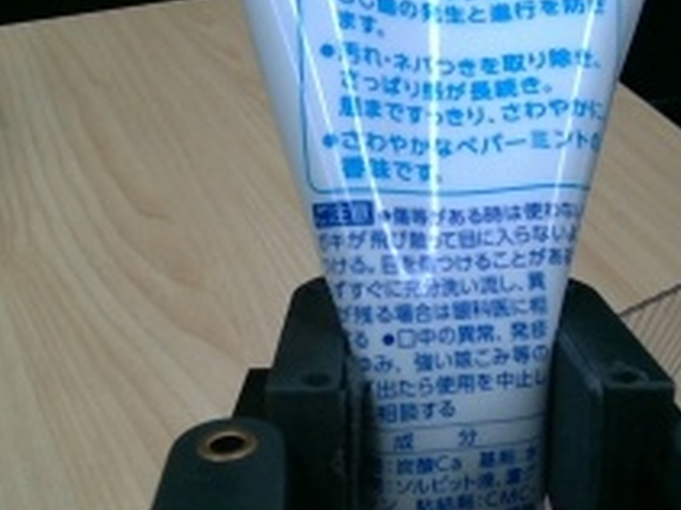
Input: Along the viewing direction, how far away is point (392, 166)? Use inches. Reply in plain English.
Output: In camera coordinates, point (392, 166) has a depth of 3.1 inches.
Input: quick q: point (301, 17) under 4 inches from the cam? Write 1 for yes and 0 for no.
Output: 1
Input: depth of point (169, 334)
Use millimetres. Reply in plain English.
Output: The z-distance from the camera to point (169, 334) is 316 millimetres.
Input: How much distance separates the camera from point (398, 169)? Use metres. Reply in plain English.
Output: From where the picture was taken, point (398, 169) is about 0.078 metres away.
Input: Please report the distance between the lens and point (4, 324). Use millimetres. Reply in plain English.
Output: The distance between the lens and point (4, 324) is 314 millimetres.
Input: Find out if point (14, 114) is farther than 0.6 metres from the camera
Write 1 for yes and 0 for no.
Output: 0
